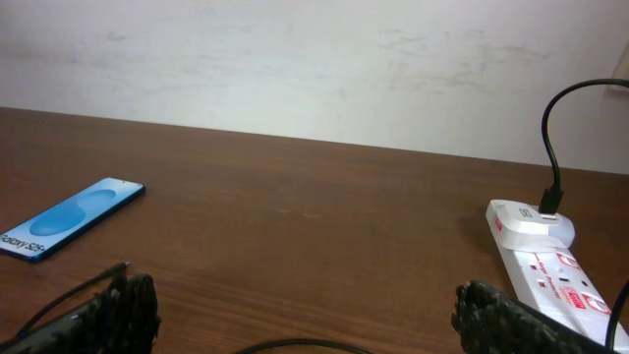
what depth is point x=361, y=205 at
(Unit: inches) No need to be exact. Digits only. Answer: 18
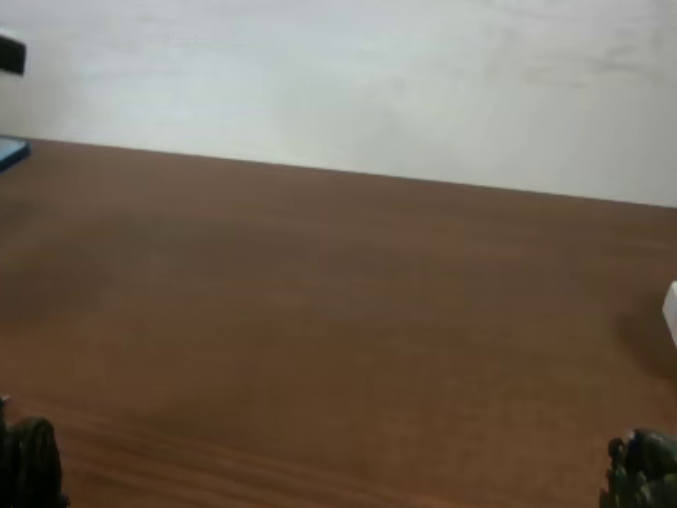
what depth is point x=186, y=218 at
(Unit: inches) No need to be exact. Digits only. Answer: 21
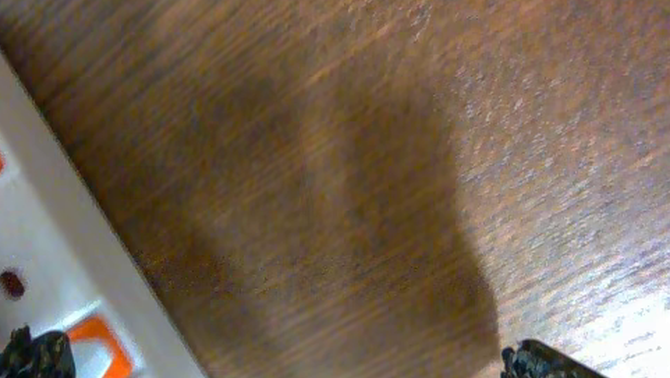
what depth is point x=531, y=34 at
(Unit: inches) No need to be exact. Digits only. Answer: 4
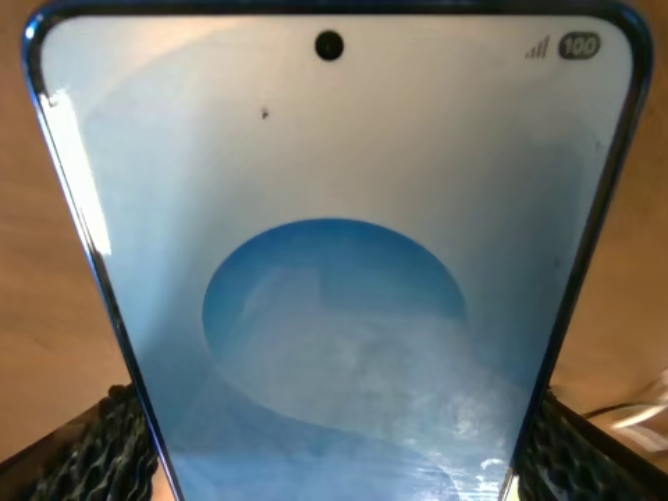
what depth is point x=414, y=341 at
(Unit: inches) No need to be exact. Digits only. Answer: 3
